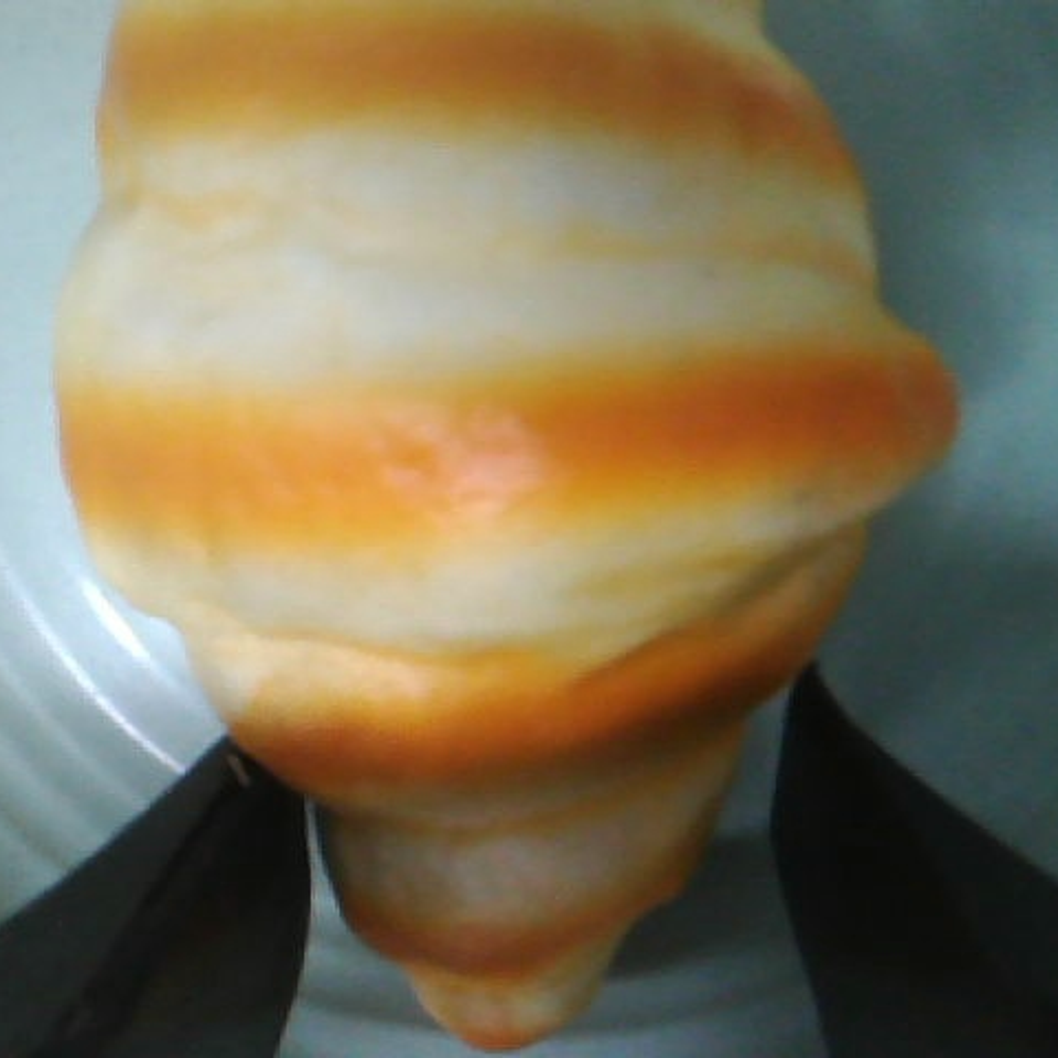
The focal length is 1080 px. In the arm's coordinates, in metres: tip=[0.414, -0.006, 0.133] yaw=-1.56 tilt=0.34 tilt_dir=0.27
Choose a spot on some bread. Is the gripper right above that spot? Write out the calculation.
Bread: pixel (499, 397)
Spot straight below the gripper: (541, 801)
Offset right in the picture ≈ 0.001 m
Offset up in the picture ≈ 0.041 m
Picture right, in the arm's axes = (cos(yaw), sin(yaw)) = (cos(-1.56), sin(-1.56)) = (0.011, -1.000)
Picture up, in the arm's axes = (-sin(yaw), cos(yaw)) = (1.000, 0.011)
Move = offset right × picture right + offset up × picture up = 0.001 × (0.011, -1.000) + 0.041 × (1.000, 0.011) = (0.041, -0.001) m
Goal = tip + move = (0.414, -0.006) + (0.041, -0.001) = (0.455, -0.007) m
Distance to move = √(0.041² + (-0.001)²) = 0.041 m
Lined up (within 0.02 m)? 0.041 ≥ 0.02, so no
